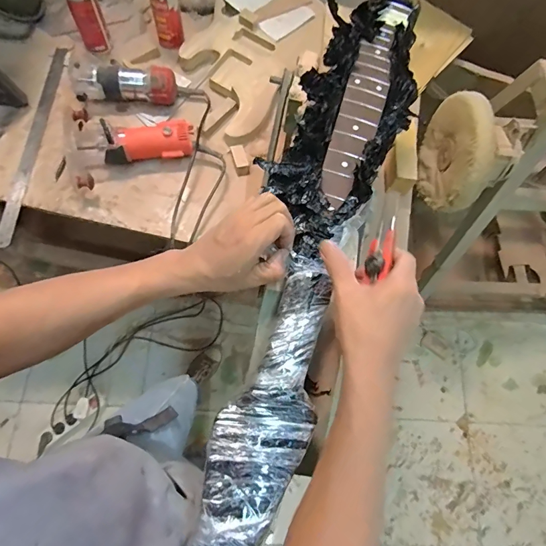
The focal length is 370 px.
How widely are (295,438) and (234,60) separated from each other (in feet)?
2.90

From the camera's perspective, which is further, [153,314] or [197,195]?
[153,314]

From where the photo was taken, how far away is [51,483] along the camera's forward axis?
0.904 ft

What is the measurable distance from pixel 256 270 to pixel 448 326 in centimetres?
129.3

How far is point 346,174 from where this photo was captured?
492 mm

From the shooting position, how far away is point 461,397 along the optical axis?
1395 millimetres

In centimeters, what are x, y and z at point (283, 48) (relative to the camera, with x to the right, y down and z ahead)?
(2.5, -55.2, 92.1)

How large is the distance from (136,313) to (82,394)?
321 millimetres

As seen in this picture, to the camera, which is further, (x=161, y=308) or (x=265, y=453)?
(x=161, y=308)

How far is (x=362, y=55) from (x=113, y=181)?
555mm

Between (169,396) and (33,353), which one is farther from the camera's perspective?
(169,396)

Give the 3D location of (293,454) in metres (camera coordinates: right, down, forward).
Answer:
(0.020, 0.183, 0.377)

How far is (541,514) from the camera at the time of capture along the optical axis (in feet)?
4.32

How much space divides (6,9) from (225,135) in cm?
60.0

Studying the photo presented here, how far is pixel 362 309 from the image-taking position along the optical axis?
1.154 feet

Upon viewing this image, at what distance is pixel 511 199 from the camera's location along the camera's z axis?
3.322 ft

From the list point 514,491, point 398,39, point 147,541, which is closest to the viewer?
point 147,541

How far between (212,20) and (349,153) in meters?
0.71

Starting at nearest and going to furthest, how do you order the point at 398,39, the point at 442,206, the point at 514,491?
the point at 398,39 → the point at 442,206 → the point at 514,491

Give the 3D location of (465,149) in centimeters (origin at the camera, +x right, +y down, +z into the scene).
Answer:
(40.3, -25.9, 78.0)

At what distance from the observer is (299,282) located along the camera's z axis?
419 mm

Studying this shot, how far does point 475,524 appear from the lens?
1292mm

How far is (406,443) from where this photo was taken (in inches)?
54.19
